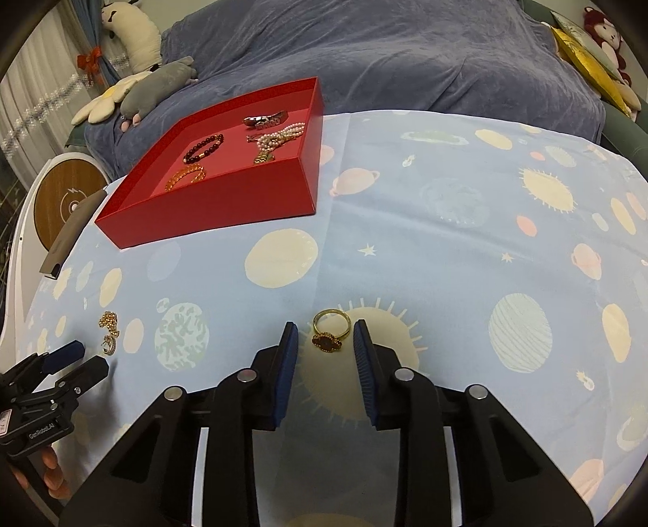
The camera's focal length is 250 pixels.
closer to camera: the surface at (x=241, y=140) or the surface at (x=419, y=75)? Return JSON.
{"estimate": "surface at (x=241, y=140)"}
Where along the depth axis is the surface at (x=328, y=205), counting from the camera, in inches? Roughly is fine. Return JSON.
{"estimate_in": 7}
Find the depth of the surface at (x=270, y=273). I need it in inches. Roughly is fine. Return JSON.
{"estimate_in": 6}
which one is more distant the surface at (x=288, y=448) or the surface at (x=511, y=154)
Return JSON.
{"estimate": "surface at (x=511, y=154)"}
